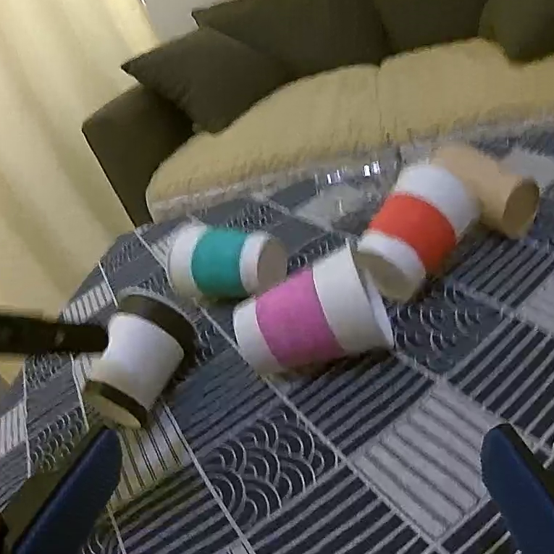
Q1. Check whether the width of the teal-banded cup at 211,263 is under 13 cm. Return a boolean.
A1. True

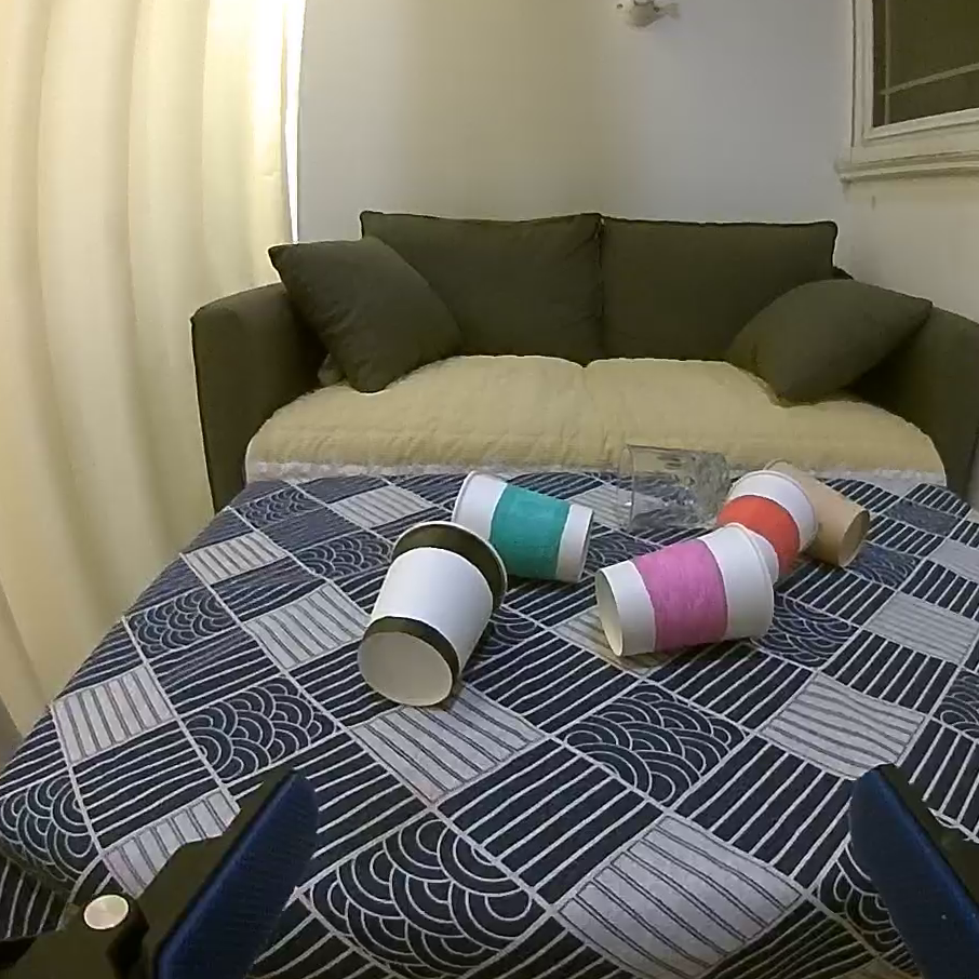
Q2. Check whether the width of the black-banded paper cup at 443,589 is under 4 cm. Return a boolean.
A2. False

